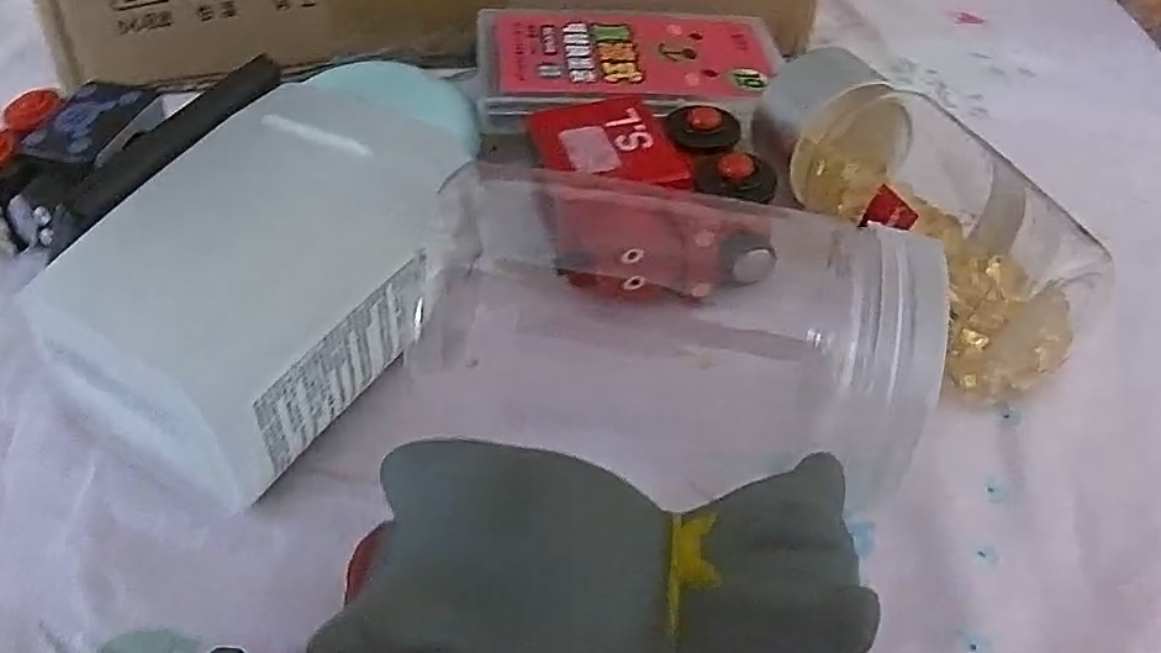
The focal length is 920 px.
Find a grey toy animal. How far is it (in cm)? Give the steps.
Location: (592, 607)
Endpoints: (346, 598), (878, 626)
Span in the image = √((878 - 346)² + (626 - 598)²) = 533 px
True span ≈ 7.3 cm
Distance = focal length · true span / span in the image = 920 · 7.3 / 533 = 12.6 cm
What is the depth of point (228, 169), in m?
0.176
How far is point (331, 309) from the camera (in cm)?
16.2
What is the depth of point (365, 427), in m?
0.183
